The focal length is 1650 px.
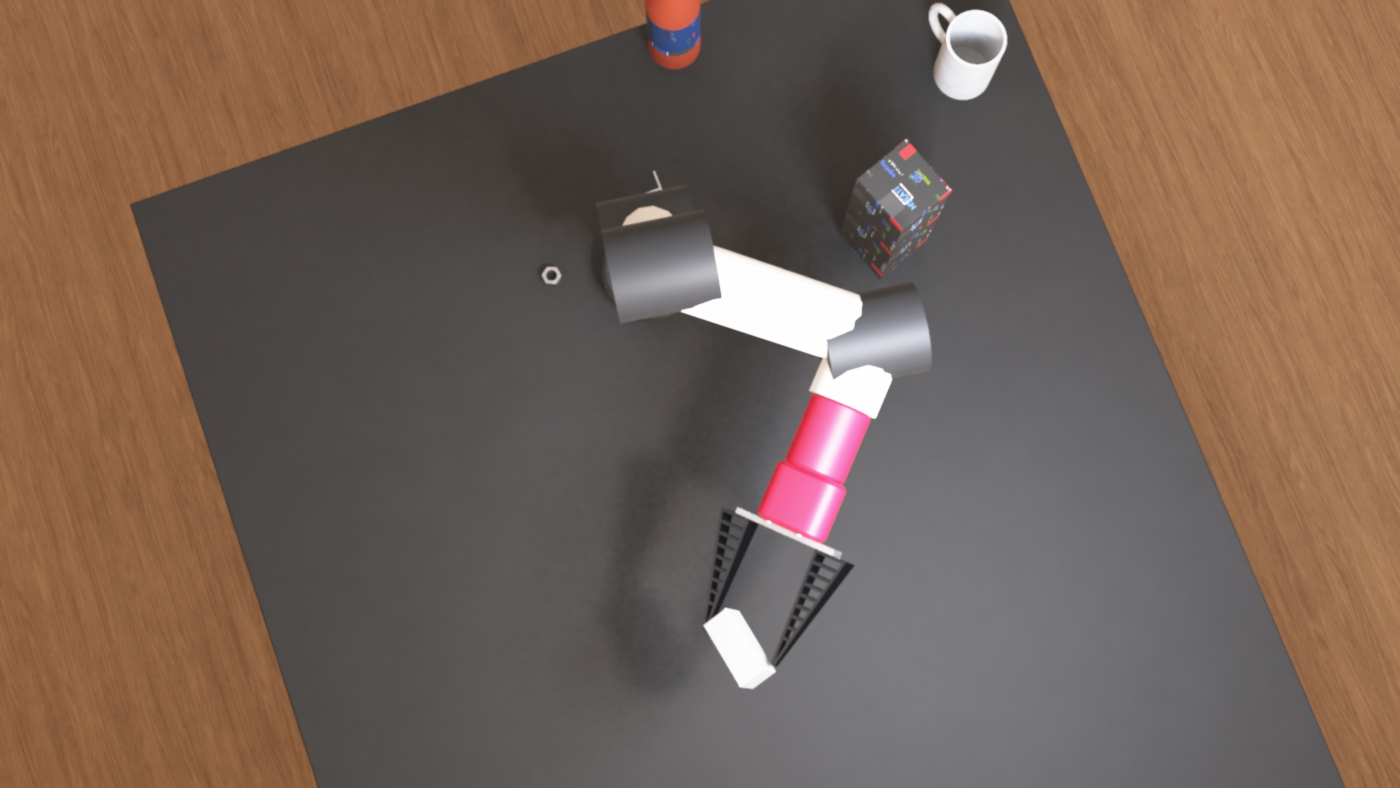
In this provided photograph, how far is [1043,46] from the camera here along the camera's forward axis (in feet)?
9.513

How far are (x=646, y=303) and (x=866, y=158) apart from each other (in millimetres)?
521

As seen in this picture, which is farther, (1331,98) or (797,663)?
(1331,98)

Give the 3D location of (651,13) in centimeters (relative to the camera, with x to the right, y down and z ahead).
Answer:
(-5.2, -40.9, 176.8)

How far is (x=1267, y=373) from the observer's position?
279.8 centimetres

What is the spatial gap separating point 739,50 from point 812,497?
624 millimetres

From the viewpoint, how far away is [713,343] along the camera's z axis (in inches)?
72.67

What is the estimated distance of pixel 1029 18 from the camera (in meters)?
2.908

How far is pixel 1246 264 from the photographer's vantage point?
283.1 cm

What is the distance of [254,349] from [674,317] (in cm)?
47.2

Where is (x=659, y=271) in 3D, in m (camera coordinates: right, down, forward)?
(-0.036, -0.108, 1.448)

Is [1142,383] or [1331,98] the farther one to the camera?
[1331,98]

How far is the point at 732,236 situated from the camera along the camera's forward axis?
1.867 meters

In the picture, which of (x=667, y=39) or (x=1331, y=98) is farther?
(x=1331, y=98)

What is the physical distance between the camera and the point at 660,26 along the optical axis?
1.785 meters

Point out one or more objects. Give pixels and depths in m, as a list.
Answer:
- block (739, 648): 1.529 m
- box (893, 209): 1.655 m

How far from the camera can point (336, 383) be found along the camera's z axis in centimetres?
183.8

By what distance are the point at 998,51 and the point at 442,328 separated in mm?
694
